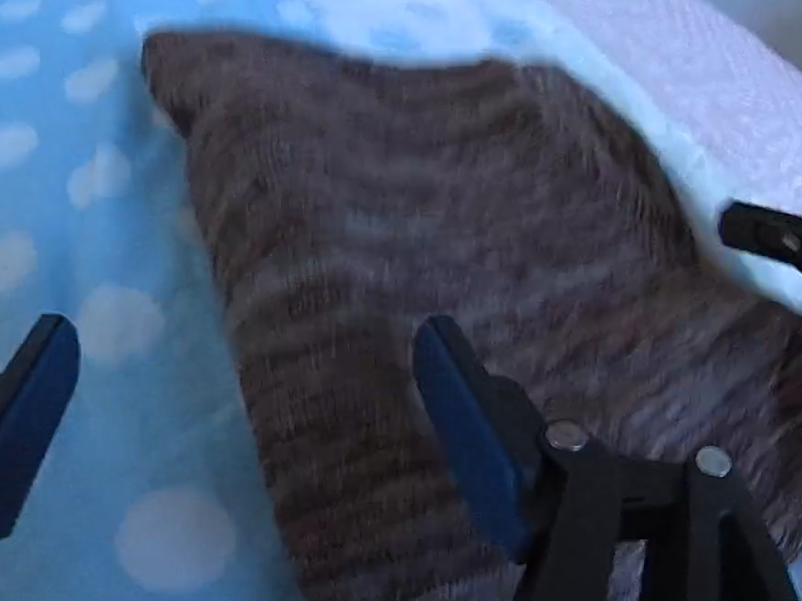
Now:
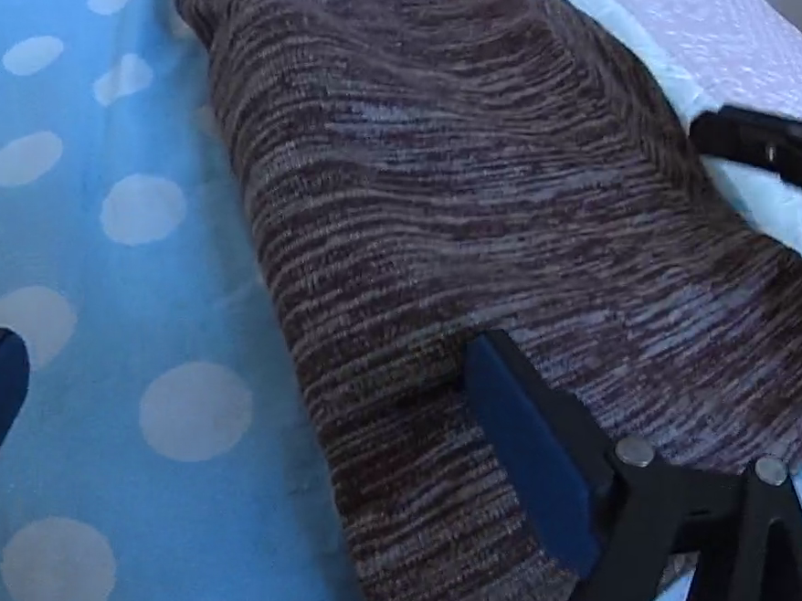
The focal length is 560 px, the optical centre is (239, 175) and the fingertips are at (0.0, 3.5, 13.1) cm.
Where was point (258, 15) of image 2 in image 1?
[231, 106]
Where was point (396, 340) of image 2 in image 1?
[374, 488]
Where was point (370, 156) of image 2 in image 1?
[351, 266]
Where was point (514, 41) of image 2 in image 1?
[503, 125]
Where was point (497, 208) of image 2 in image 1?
[480, 324]
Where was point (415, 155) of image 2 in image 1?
[397, 265]
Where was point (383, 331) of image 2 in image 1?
[361, 476]
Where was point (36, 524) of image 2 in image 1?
out of view
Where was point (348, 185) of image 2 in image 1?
[325, 308]
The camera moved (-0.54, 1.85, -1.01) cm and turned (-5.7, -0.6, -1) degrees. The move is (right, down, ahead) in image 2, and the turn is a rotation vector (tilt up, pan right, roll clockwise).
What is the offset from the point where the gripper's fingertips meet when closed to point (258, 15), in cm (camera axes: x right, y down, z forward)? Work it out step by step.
Same point in image 1: (231, 106)
Lens distortion: too large to triangulate
Depth by eye ≈ 18.7 cm
Right of the camera ≈ 0.6 cm
Down from the camera ≈ -5.5 cm
From the fingertips = (right, down, depth) − fingertips = (0.6, -5.5, 18.7) − (0.0, 3.5, 13.1) = (0.6, -9.0, 5.6) cm
Would the fingertips close on that exact spot? no
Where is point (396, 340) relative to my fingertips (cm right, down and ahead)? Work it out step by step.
Same point in image 1: (374, 488)
Lens distortion: too large to triangulate
Depth by eye ≈ 12.4 cm
Right of the camera ≈ 3.7 cm
Down from the camera ≈ 3.9 cm
From the fingertips = (right, down, depth) − fingertips = (3.7, 3.9, 12.4) − (0.0, 3.5, 13.1) = (3.7, 0.4, -0.7) cm
Would the fingertips close on that exact spot? maybe
